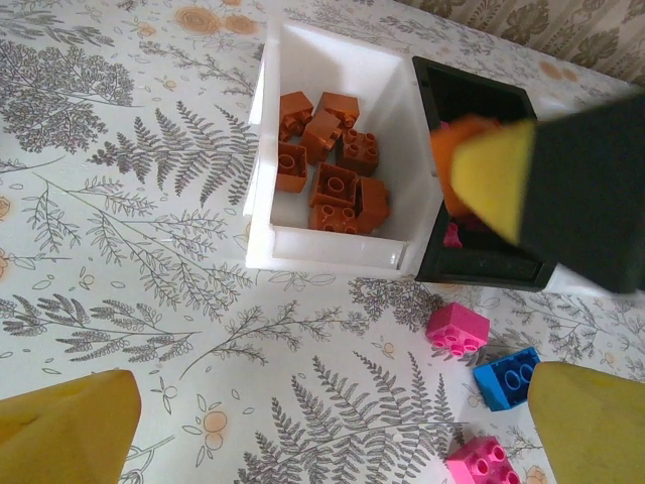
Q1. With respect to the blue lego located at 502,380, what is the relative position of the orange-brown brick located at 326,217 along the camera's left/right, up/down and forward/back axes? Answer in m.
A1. left 0.124, up 0.116, forward 0.011

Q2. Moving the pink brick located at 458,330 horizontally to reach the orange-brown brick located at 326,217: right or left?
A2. left

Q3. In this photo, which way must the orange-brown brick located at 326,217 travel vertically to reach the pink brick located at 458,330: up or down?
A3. down

